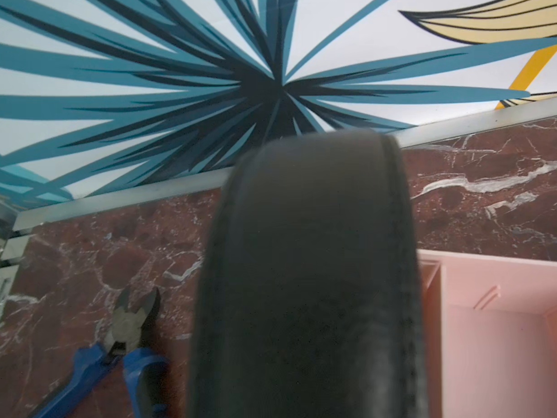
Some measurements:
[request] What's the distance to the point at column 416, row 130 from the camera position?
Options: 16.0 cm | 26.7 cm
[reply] 26.7 cm
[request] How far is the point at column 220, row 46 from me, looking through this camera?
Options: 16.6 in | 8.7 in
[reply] 8.7 in
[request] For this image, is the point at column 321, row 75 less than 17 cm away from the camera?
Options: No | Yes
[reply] No
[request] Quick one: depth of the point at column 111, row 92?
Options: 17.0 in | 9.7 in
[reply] 9.7 in
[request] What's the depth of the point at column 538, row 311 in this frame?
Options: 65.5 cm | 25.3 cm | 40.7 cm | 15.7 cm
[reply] 15.7 cm
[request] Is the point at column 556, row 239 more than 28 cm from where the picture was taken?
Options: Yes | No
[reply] No
